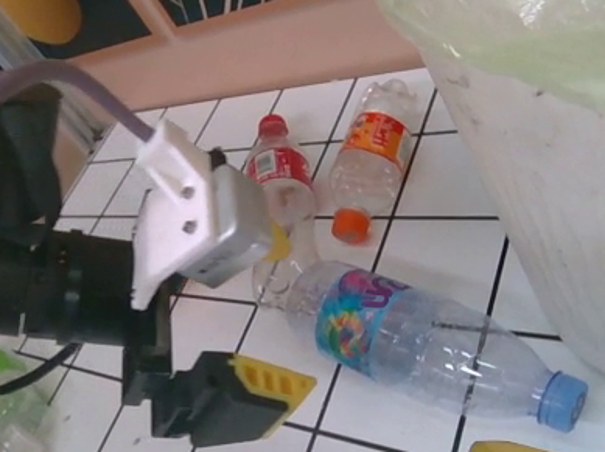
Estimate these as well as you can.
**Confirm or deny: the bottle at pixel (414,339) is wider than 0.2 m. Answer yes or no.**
No.

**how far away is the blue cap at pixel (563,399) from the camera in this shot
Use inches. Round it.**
13 in.

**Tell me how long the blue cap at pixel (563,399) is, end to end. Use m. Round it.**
0.03 m.

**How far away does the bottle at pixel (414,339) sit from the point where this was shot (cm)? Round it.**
39 cm.

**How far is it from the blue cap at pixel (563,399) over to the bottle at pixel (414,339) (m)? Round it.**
0.09 m.

